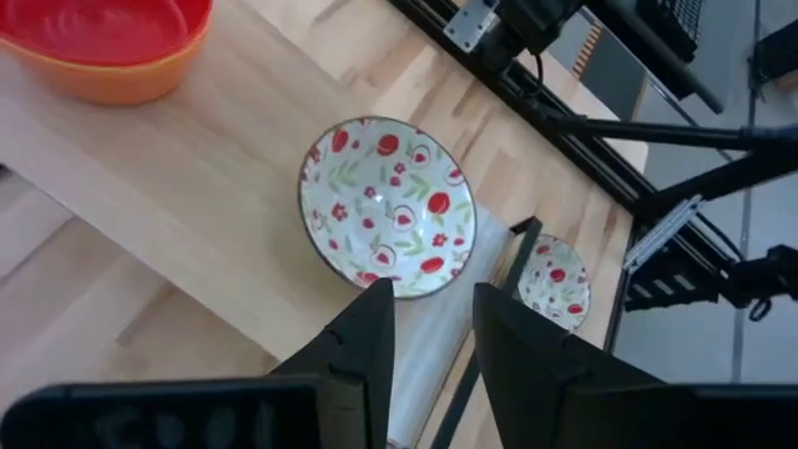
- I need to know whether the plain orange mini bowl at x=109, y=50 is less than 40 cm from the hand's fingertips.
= yep
